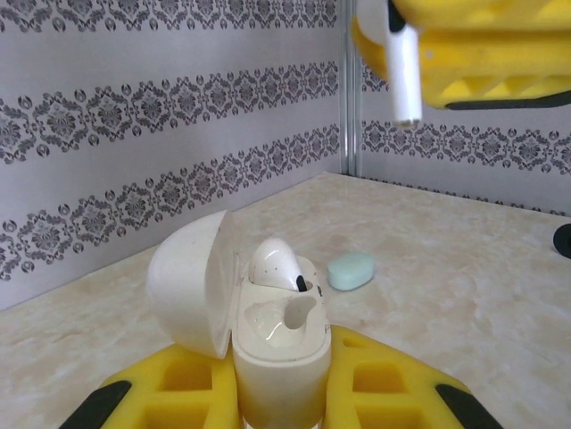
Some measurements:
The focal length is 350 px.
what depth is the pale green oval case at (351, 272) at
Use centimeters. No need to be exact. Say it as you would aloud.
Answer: Forty centimetres.
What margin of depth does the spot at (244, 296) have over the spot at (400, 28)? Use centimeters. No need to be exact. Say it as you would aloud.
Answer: Two centimetres.
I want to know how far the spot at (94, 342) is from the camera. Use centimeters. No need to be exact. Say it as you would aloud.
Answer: Thirty-six centimetres.
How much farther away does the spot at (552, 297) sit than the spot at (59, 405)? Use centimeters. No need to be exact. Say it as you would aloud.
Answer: Seven centimetres.
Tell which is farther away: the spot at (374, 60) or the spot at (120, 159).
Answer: The spot at (120, 159).
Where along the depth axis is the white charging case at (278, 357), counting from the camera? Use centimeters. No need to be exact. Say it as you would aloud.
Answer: Seven centimetres.
